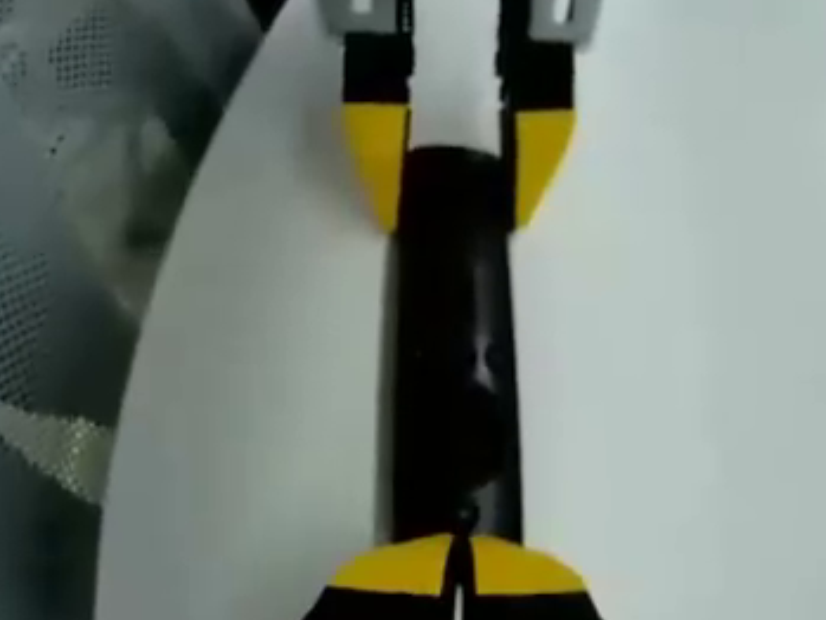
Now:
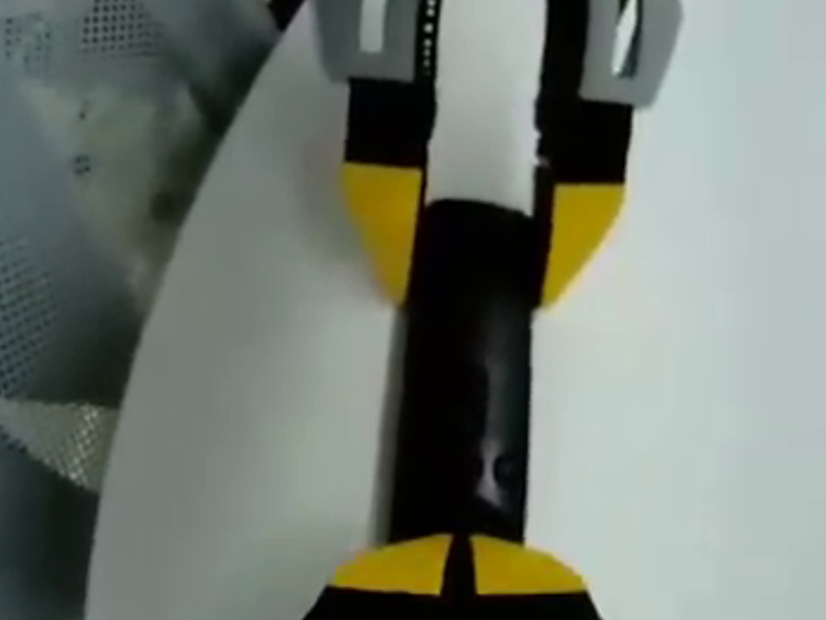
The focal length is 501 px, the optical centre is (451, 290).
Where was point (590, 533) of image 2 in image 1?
[584, 427]
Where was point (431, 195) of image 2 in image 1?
[413, 140]
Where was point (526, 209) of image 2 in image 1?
[495, 150]
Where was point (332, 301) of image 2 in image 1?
[331, 232]
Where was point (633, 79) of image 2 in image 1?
[571, 23]
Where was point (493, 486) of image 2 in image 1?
[489, 371]
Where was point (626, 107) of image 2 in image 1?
[567, 46]
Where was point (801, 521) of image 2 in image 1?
[785, 422]
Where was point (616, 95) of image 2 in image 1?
[559, 36]
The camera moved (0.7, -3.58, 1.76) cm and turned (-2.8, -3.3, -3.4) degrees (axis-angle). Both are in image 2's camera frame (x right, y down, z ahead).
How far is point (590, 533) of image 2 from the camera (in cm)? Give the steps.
Match in image 1: (584, 427)
Lens distortion: too large to triangulate
Depth by eye ≈ 14.0 cm
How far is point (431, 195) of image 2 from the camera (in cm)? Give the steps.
Match in image 1: (413, 140)
Lens distortion: small
Corrected for the turn = (413, 140) rotated by (2.8, 3.3, 3.4) degrees = (451, 112)
Shift in y = 112 - 195 = -83 px
Pixels from centre = 112 - 290 = -178 px
Depth = (focal length · move down - pixels from centre · move ahead) / shift = (501 · (-3.58) - (-178) · 1.76) / (-83) = (-1793.58 - (-313.28)) / (-83) = -1480.3 / (-83) = 17.8 cm
